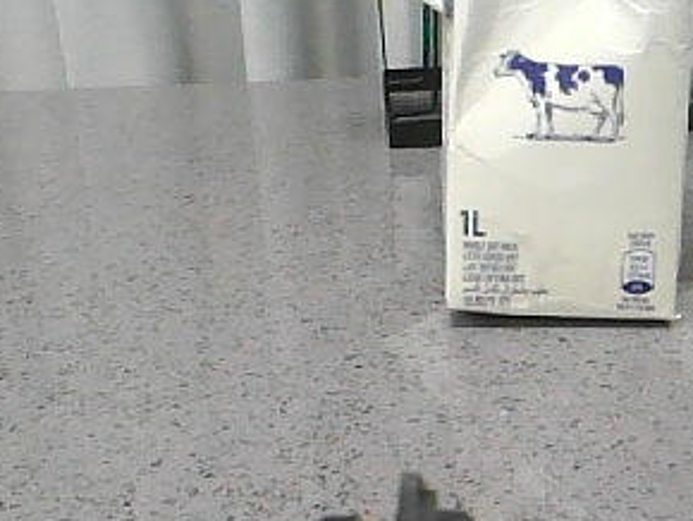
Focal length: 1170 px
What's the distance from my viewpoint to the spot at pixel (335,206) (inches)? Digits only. 20.4
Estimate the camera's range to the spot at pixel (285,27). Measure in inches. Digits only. 30.5
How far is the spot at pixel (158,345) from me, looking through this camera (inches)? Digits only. 15.4
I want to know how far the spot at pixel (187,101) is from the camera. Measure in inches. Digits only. 29.0
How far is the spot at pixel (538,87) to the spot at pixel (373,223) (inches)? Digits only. 6.1
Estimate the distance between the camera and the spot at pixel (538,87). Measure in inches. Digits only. 13.8
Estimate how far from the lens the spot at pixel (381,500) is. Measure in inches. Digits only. 11.4
